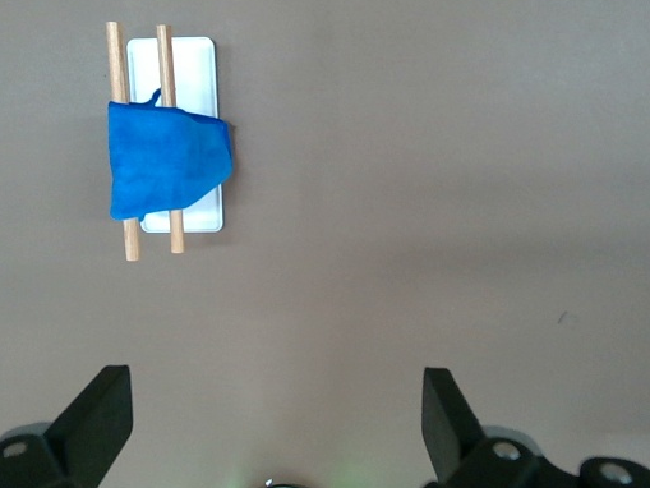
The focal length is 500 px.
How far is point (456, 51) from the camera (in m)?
0.59
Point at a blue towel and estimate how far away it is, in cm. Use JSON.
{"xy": [169, 153], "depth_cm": 51.4}
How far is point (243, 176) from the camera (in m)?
0.63
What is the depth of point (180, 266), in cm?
65.6
